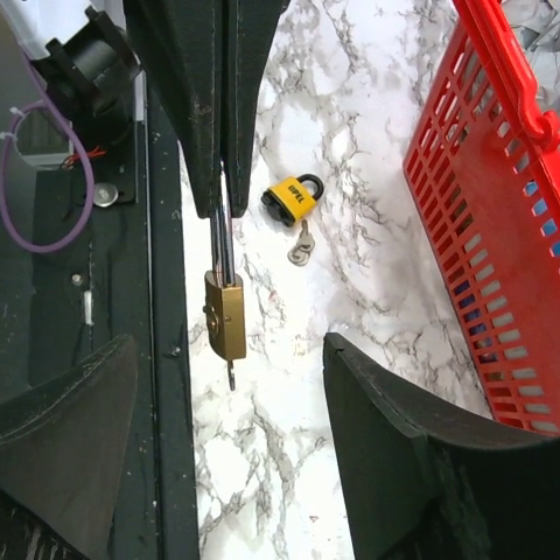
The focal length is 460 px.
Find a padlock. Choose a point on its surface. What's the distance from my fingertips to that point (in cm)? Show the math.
Where the fingertips would meet: at (229, 343), depth ~ 14.9 cm
Padlock: at (287, 201), depth ~ 49.1 cm
Forward = object depth - fingertip depth = 49.1 - 14.9 = 34.2 cm
Right of the fingertips ~ 4.8 cm
Down from the fingertips ~ -10.6 cm
Total distance = sqrt(forward**2 + right**2 + down**2) = sqrt(34.2**2 + 4.8**2 + (-10.6)**2) = 36.1 cm
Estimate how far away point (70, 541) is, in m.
0.09
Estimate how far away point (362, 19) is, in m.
0.61
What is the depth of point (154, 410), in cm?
45.6
